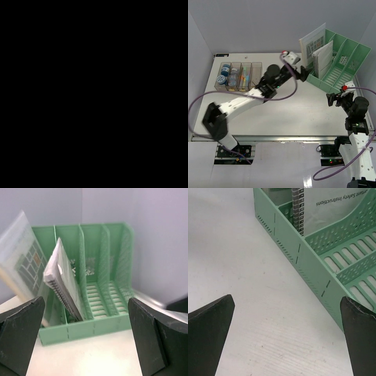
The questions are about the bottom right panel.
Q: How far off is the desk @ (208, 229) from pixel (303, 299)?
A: About 245 mm.
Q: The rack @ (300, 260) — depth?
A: About 359 mm.
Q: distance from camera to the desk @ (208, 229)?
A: About 427 mm.
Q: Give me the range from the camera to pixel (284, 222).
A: About 343 mm.
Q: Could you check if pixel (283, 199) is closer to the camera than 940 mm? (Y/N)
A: Y.
